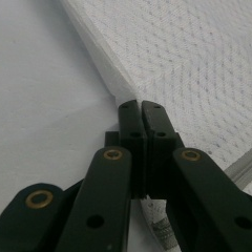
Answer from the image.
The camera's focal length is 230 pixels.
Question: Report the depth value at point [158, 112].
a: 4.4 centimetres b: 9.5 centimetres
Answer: b: 9.5 centimetres

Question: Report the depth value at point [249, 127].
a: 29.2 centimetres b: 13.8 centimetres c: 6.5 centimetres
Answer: b: 13.8 centimetres

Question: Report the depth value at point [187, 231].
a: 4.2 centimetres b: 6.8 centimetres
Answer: b: 6.8 centimetres

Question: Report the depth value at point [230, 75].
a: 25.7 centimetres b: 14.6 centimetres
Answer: b: 14.6 centimetres

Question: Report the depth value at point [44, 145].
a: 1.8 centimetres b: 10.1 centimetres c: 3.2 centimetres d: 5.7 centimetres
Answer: b: 10.1 centimetres

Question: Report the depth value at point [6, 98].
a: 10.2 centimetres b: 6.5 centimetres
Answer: a: 10.2 centimetres

